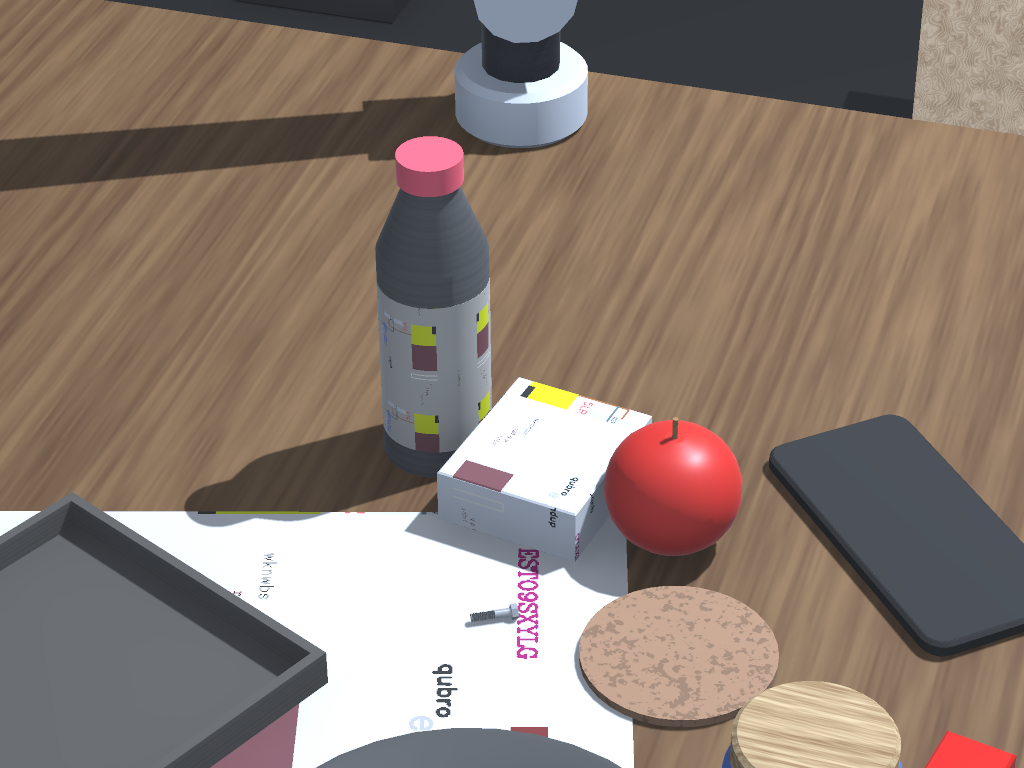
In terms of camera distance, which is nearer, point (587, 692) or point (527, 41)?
point (587, 692)

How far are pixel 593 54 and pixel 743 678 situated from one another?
7.794ft

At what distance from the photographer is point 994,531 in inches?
46.91

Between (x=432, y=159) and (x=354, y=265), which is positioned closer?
(x=432, y=159)

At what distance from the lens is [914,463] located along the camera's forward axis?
1.232 meters

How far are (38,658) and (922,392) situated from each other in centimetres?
44.7

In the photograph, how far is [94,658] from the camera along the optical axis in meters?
1.135

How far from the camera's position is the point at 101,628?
3.774 feet

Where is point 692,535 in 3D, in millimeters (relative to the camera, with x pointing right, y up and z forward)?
(79, -67, 1163)

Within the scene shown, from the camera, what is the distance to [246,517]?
121.6cm

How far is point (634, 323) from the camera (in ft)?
4.395

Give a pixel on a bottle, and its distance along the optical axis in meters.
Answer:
(432,310), 1.183 meters

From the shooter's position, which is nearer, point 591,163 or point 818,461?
point 818,461

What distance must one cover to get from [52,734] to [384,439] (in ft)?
0.768

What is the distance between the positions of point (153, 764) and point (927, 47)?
2.199 metres

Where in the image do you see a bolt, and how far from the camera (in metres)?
[496,613], 1.154 metres

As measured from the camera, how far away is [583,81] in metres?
1.475

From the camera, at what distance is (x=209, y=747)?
1.079 meters

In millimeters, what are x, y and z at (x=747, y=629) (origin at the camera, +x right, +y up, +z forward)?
(102, -106, 1145)
